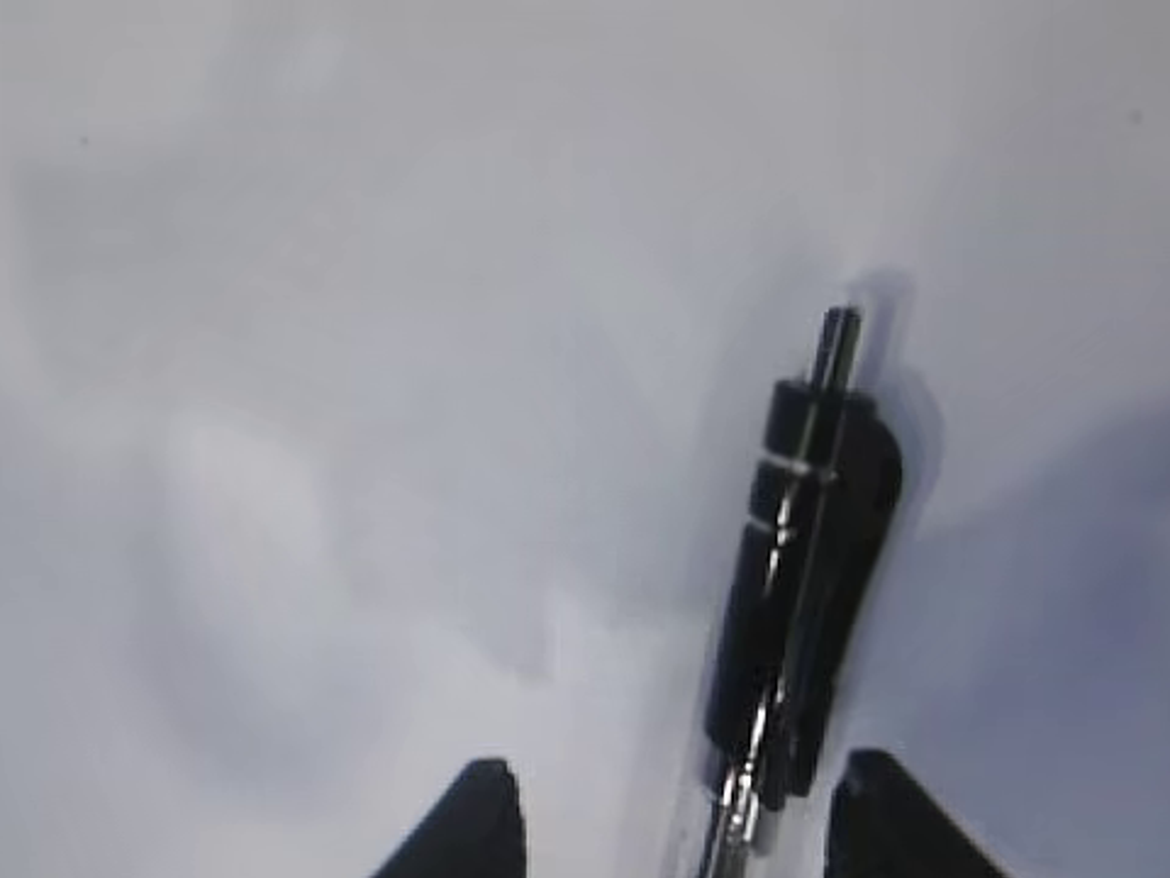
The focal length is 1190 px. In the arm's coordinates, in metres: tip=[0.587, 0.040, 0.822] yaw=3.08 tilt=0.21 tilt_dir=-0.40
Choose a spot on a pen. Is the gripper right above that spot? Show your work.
Pen: at (783, 686)
Where the gripper would land: (695, 697)
Error right in the picture ~ 0.010 m
Error up in the picture ~ 0.003 m
Picture right, in the arm's axes = (cos(yaw), sin(yaw)) = (cos(3.08), sin(3.08)) = (-0.998, 0.062)
Picture up, in the arm's axes = (-sin(yaw), cos(yaw)) = (-0.062, -0.998)
Move = error right * picture right + error up * picture up = 0.010 * (-0.998, 0.062) + 0.003 * (-0.062, -0.998) = (-0.010, -0.002) m
Target = tip + move = (0.587, 0.040) + (-0.010, -0.002) = (0.577, 0.038) m
Length of the move = sqrt((-0.010)**2 + (-0.002)**2) = 0.010 m
Lined up (within 0.02 m)? 0.010 < 0.02, so yes
